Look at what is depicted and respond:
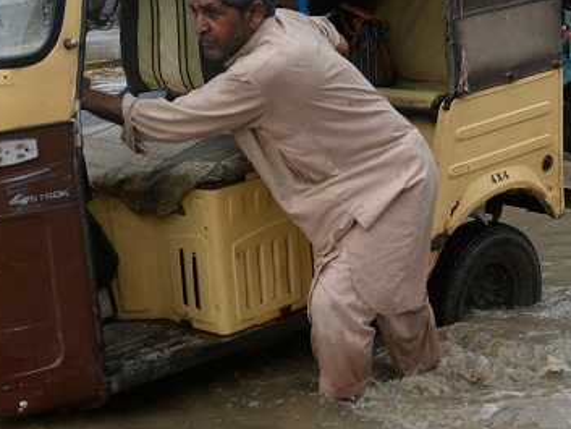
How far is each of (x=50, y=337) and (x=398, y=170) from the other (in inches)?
50.9

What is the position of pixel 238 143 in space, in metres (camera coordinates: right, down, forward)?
(-0.16, -0.24, 4.62)

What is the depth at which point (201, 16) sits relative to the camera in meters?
4.41

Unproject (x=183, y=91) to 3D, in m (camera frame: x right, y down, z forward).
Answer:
(-0.37, -0.45, 4.96)

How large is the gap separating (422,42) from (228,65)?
4.85 feet

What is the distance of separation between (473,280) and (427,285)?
22cm

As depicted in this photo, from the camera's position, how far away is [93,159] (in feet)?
16.4

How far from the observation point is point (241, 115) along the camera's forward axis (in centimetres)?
440

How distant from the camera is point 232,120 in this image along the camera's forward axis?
4395mm

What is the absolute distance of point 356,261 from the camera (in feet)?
15.0

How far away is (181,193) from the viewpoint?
456 centimetres

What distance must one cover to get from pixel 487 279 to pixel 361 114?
1.34 m

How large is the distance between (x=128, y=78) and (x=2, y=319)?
1.47m

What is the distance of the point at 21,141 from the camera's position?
4.12 metres

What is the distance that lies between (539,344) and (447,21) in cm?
134

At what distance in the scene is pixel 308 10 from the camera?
5.70m

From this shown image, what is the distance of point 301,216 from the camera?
4621 mm

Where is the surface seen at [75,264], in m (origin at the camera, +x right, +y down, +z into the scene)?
(-0.66, 0.16, 4.27)
